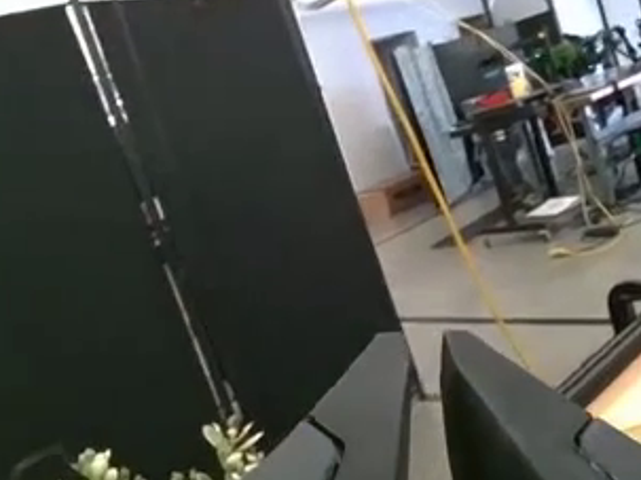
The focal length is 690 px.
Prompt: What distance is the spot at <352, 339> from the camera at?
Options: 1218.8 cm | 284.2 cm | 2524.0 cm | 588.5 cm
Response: 284.2 cm

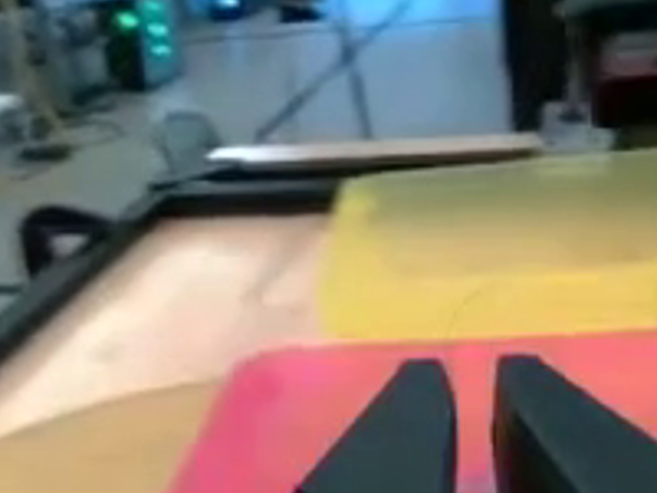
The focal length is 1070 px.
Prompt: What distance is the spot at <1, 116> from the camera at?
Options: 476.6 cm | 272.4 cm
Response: 476.6 cm

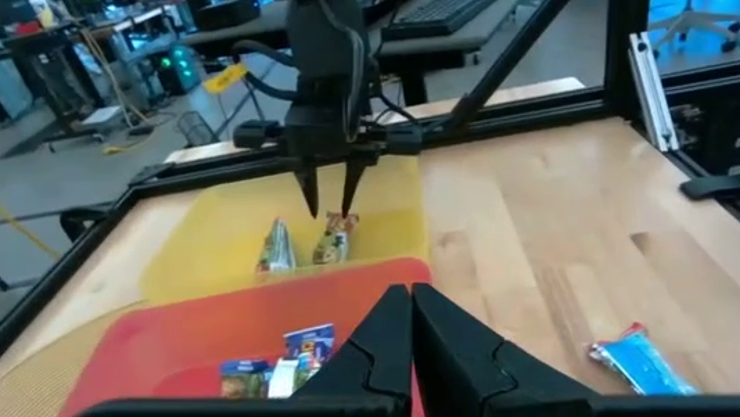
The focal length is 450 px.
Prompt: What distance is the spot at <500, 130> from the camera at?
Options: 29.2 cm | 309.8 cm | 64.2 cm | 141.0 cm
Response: 64.2 cm

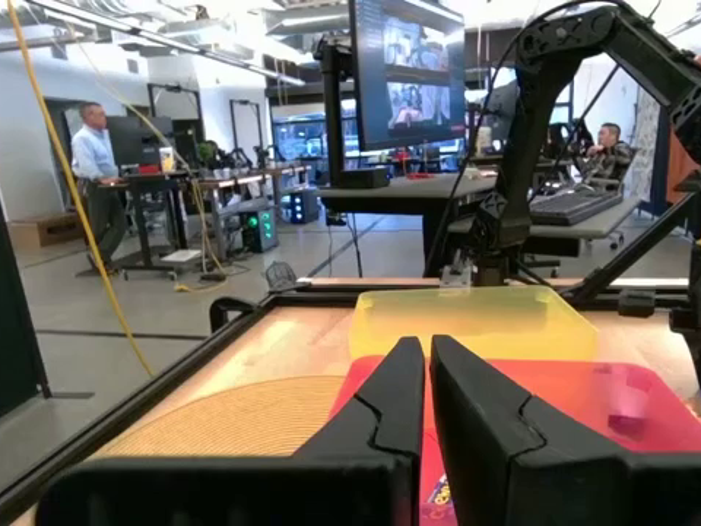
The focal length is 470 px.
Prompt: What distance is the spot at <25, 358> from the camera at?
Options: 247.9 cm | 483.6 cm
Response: 247.9 cm

